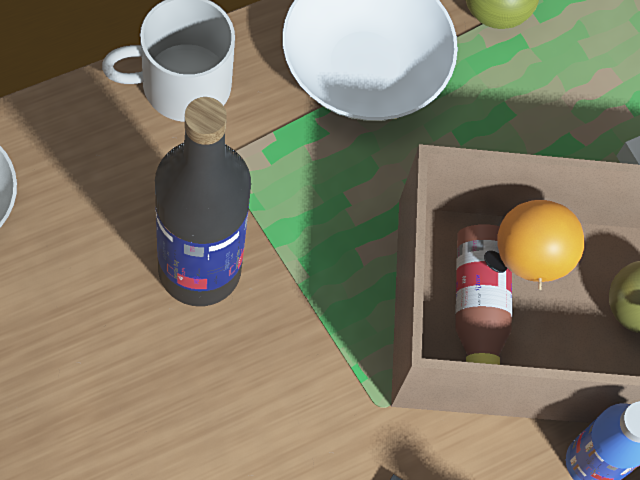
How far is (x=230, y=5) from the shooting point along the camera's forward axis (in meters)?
2.236

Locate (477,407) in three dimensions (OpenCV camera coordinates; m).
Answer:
(0.138, 0.146, 1.239)

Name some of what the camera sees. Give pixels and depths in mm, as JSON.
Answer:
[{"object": "coin", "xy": [494, 261], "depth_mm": 1249}, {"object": "mug", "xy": [180, 50], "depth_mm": 1367}]

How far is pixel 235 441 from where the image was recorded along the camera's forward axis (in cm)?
123.1

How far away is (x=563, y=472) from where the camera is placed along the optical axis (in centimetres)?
124.7

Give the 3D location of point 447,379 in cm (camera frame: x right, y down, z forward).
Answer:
(10.5, 11.5, 116.9)

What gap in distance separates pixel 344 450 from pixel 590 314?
262 mm

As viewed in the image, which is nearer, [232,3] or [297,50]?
[297,50]

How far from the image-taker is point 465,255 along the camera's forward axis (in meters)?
1.268

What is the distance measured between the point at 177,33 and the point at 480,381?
450 millimetres

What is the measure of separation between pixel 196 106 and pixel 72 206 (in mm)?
325

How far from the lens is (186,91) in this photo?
50.68 inches

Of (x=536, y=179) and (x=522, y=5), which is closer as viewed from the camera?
(x=536, y=179)

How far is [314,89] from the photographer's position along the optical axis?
1.344 m

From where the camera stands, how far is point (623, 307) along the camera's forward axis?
125.6cm

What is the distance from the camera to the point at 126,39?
7.204 ft

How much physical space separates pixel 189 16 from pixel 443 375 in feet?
1.386

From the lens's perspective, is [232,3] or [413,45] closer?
[413,45]
